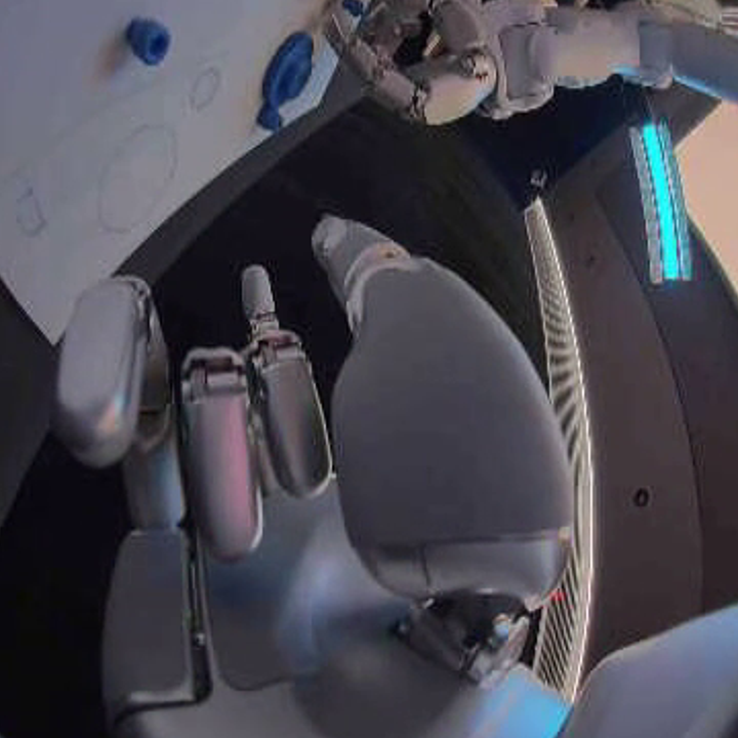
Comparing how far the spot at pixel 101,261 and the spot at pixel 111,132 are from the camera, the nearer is the spot at pixel 111,132.
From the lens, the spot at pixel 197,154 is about 15.3 cm away.
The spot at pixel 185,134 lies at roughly 12.5 cm from the camera.
